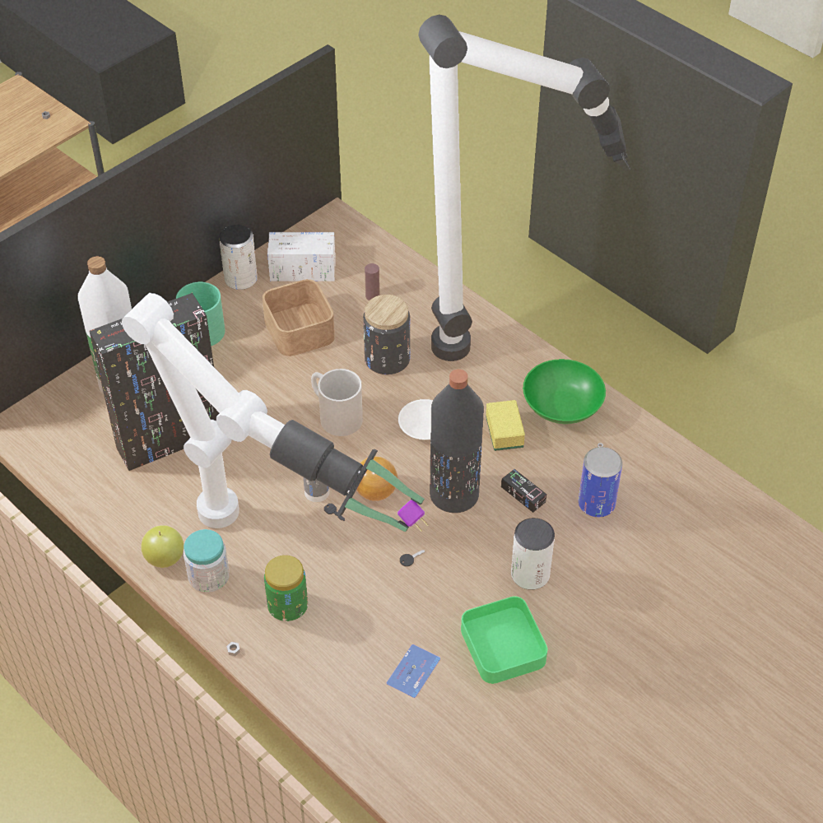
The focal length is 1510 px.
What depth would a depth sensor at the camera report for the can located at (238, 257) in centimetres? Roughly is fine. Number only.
294
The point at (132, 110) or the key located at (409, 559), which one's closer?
key located at (409, 559)
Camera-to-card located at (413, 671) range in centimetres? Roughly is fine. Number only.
244
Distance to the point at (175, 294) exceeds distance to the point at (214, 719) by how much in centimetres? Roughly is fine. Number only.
78
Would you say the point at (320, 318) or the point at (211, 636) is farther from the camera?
point at (320, 318)
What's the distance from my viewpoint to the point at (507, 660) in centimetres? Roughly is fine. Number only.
245
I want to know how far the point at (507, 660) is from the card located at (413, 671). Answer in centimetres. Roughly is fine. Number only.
15
